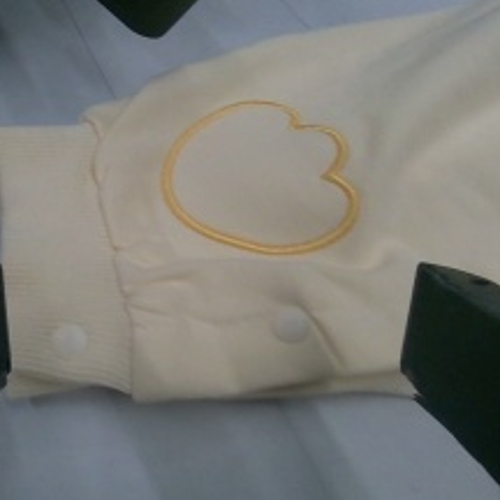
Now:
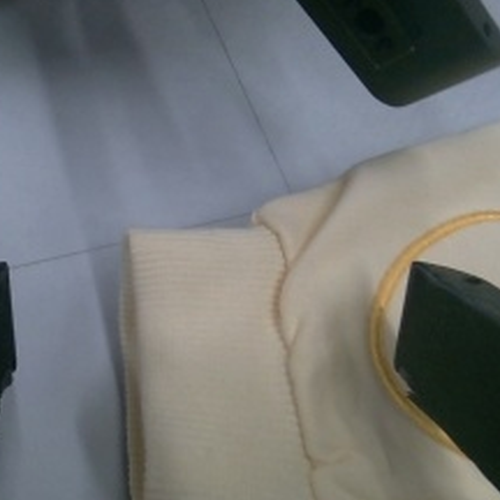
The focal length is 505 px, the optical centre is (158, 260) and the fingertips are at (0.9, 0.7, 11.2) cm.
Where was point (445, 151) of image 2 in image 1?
[207, 63]
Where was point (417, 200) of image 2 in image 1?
[188, 94]
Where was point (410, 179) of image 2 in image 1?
[184, 87]
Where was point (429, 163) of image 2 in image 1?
[196, 71]
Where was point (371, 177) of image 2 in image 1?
[156, 88]
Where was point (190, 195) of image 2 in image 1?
[42, 120]
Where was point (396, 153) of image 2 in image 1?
[172, 72]
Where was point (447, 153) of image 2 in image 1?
[209, 64]
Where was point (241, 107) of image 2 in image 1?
[87, 65]
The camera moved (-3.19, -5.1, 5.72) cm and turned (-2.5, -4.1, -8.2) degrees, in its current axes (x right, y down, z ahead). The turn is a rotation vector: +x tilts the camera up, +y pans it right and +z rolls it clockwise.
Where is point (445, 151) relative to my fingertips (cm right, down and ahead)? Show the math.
Match in image 1: (207, 63)
Lens distortion: small
Corrected for the turn = (207, 63) rotated by (2.5, 4.1, 8.2) degrees = (275, 47)
Disparity in x = 275 − 445 = -170 px
Pixels from centre = 275 − 158 = 117 px
Depth = (focal length × move right − pixels from centre × move ahead) / disparity = (505 × (-3.19) − 117 × 5.72) / (-170) = (-1610.95 − 669.24) / (-170) = -2280.19 / (-170) = 13.4 cm
Right of the camera = (x − centre x) × depth / focal length = (445 − 158) × 13.4 / 505 = 7.6 cm
Down from the camera = (y − centre y) × depth / focal length = (151 − 260) × 13.4 / 505 = -2.9 cm
From the fingertips = (right, down, depth) − fingertips = (7.6, -2.9, 13.4) − (0.9, 0.7, 11.2) = (6.7, -3.6, 2.2) cm
Between the fingers? no
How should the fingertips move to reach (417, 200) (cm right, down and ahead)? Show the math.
Match in image 1: (188, 94)
Lens distortion: small
Corrected for the turn = (188, 94) rotated by (2.5, 4.1, 8.2) degrees = (251, 77)
Disparity in x = 251 − 417 = -166 px
Pixels from centre = 251 − 158 = 93 px
Depth = (focal length × move right − pixels from centre × move ahead) / disparity = (505 × (-3.19) − 93 × 5.72) / (-166) = (-1610.95 − 531.96) / (-166) = -2142.91 / (-166) = 12.9 cm
Right of the camera = (x − centre x) × depth / focal length = (417 − 158) × 12.9 / 505 = 6.6 cm
Down from the camera = (y − centre y) × depth / focal length = (200 − 260) × 12.9 / 505 = -1.5 cm
From the fingertips = (right, down, depth) − fingertips = (6.6, -1.5, 12.9) − (0.9, 0.7, 11.2) = (5.7, -2.2, 1.7) cm
Between the fingers? no
